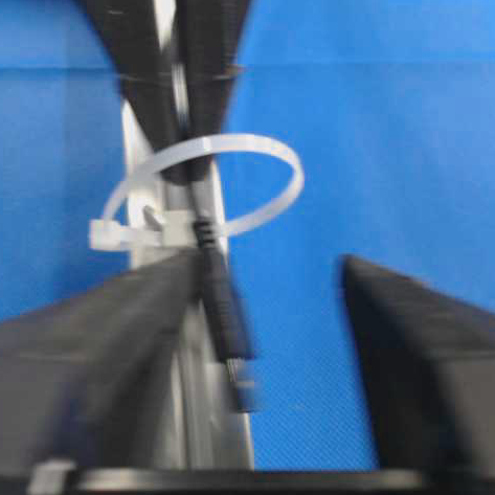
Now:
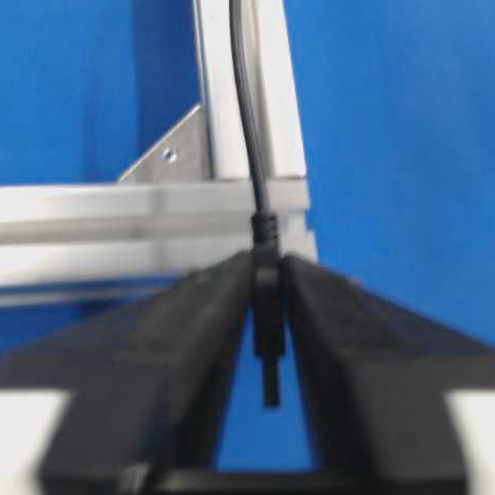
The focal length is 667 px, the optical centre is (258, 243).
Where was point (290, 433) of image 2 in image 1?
out of view
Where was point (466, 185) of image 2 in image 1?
out of view
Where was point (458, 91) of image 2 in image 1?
out of view
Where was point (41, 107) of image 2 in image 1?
out of view
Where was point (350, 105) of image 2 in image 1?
out of view
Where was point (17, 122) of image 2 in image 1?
out of view
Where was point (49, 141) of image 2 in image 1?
out of view
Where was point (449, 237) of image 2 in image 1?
out of view
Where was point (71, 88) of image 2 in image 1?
out of view
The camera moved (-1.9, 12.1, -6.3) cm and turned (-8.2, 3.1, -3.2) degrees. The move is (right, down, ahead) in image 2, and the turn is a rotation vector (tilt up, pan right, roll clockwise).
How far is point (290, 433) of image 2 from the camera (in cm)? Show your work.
In image 1: out of view, so can't triangulate
Depth by eye ≈ 20.6 cm
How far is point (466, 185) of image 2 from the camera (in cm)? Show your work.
In image 1: out of view, so can't triangulate
Depth by eye ≈ 24.9 cm
